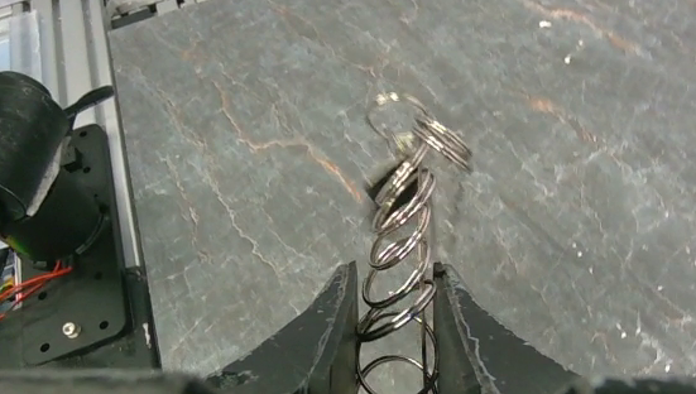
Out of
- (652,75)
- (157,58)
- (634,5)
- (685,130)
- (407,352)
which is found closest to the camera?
(407,352)

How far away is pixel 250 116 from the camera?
476 millimetres

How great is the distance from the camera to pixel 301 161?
0.442m

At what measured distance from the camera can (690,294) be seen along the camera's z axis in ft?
1.091

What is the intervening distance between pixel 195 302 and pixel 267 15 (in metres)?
0.291

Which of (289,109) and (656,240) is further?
(289,109)

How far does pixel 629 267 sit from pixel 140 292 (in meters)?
0.341

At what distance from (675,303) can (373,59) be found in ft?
1.019

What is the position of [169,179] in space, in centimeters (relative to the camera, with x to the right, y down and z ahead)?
(-14.1, -1.3, 45.4)

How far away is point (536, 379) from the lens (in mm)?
72

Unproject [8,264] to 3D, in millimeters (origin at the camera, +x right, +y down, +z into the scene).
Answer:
(-251, 51, 430)

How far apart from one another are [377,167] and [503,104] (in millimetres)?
117

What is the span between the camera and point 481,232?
38.2 cm

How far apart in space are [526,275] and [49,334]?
32.4 centimetres

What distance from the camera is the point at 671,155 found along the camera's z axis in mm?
389

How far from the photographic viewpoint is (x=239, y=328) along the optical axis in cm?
37.6

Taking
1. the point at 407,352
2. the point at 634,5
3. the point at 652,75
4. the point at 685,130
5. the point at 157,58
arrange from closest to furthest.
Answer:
1. the point at 407,352
2. the point at 685,130
3. the point at 652,75
4. the point at 634,5
5. the point at 157,58

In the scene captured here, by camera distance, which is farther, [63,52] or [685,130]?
[63,52]

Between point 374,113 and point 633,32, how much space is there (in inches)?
9.41

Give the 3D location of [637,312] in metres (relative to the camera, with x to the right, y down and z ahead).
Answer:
(0.187, 0.075, 0.333)

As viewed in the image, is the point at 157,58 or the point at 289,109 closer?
the point at 289,109

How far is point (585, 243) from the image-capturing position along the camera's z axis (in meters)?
0.364

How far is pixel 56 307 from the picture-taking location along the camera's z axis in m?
0.396
